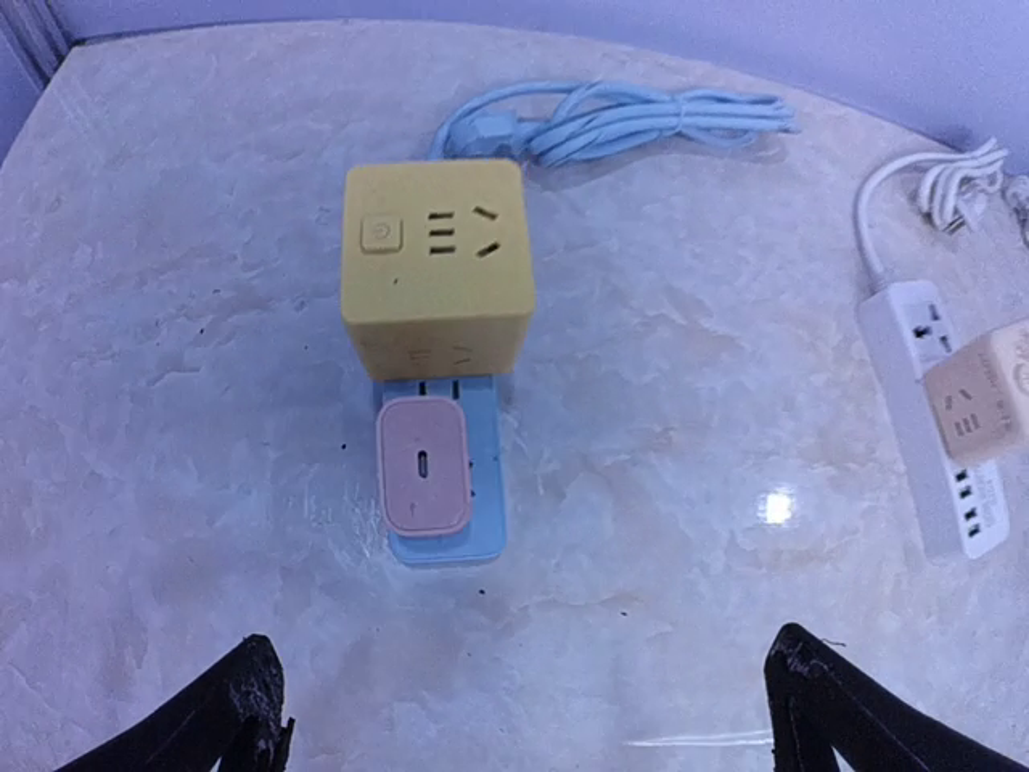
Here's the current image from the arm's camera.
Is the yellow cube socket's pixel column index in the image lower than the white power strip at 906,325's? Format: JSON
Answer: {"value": "yes"}
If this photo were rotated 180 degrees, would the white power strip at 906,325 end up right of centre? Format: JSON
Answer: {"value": "no"}
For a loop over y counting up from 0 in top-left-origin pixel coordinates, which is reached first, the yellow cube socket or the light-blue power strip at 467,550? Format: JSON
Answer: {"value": "the yellow cube socket"}
